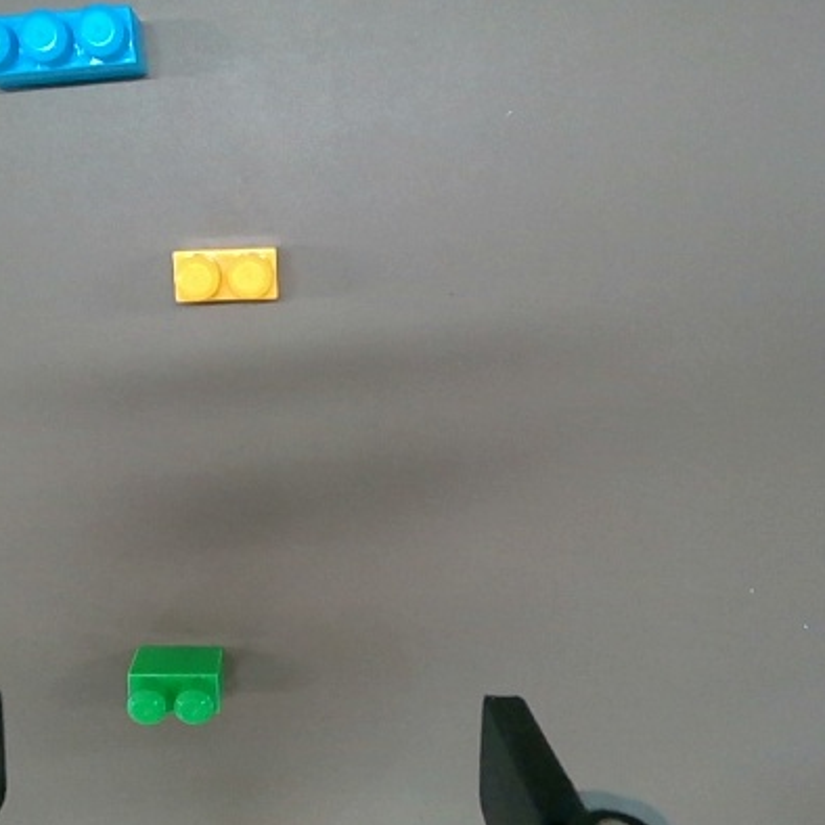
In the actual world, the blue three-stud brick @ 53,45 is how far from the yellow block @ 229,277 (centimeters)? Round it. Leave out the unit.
16

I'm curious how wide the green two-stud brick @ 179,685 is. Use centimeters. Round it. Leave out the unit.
6

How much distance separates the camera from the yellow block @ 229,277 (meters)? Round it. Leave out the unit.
0.49

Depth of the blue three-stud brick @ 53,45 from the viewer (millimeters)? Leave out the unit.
447

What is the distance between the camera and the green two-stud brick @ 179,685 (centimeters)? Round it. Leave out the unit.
55

